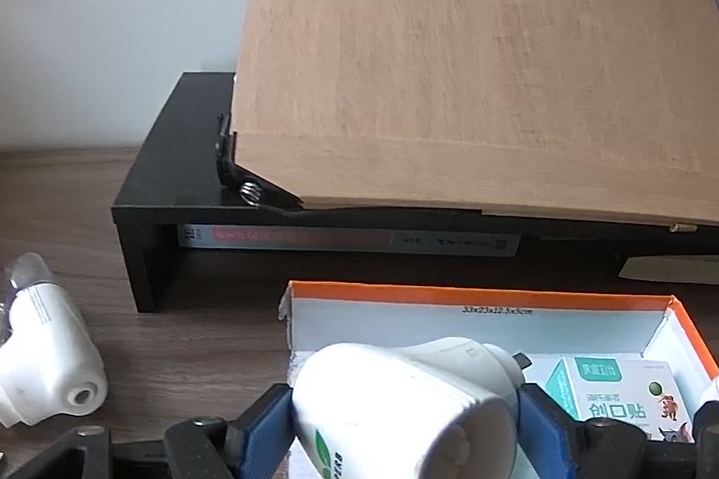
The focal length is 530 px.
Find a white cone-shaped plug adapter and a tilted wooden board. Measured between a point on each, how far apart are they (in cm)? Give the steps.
White cone-shaped plug adapter: pixel (409, 437), depth ≈ 10.5 cm
Tilted wooden board: pixel (480, 66), depth ≈ 29.6 cm
Difference in the image plane ≈ 16.2 cm
Depth difference = 29.6 - 10.5 = 19.1 cm
Distance = √(difference in the image plane² + depth difference²) = √(16.2² + 19.1²) = 25.0 cm
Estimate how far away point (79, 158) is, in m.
0.399
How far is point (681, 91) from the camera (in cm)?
33.3
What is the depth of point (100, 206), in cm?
35.4
